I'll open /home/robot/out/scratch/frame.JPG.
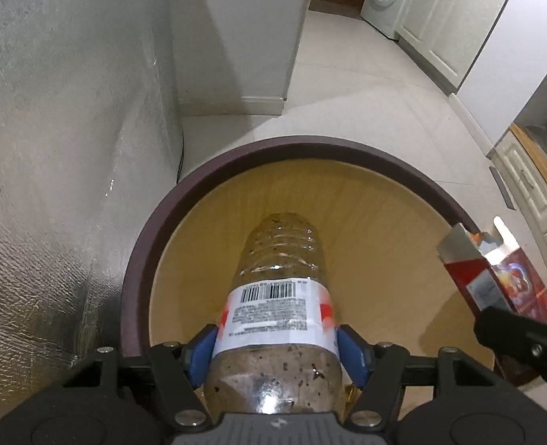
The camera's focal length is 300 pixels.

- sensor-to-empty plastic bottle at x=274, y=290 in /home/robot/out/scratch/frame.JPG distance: 13.2 cm.
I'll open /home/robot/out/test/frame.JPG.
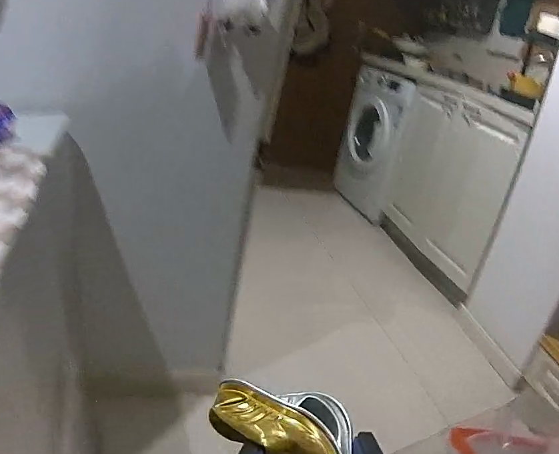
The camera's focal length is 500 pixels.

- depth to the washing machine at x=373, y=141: 277.5 cm.
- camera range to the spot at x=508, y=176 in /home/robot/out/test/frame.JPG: 177.4 cm.
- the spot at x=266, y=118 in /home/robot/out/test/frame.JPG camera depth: 108.7 cm.
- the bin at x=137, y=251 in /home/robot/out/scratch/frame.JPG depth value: 13.5 cm.
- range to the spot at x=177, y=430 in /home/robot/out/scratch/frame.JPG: 5.1 cm.
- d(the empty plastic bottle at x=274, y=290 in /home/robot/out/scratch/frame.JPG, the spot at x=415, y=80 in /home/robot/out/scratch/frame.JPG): 185.9 cm.
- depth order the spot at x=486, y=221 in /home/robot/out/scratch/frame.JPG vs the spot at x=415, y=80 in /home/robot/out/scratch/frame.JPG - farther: The spot at x=415, y=80 in /home/robot/out/scratch/frame.JPG.
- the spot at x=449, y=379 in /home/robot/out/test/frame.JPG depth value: 159.0 cm.
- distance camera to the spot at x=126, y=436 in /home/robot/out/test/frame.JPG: 112.5 cm.
